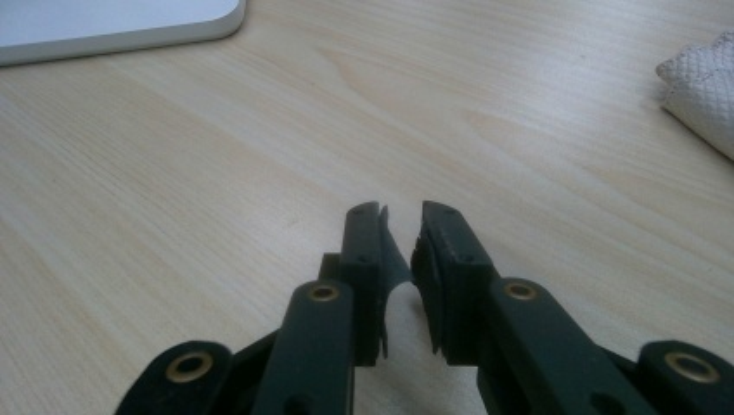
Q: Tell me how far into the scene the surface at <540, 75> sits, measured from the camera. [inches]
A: 6.8 in
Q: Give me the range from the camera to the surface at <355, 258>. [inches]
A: 2.9 in
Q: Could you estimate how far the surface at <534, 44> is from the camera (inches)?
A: 7.4 in
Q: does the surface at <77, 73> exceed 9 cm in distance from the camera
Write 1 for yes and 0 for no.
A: 1
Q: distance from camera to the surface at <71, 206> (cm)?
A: 14.8 cm
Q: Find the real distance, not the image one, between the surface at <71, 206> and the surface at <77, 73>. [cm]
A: 9.6 cm
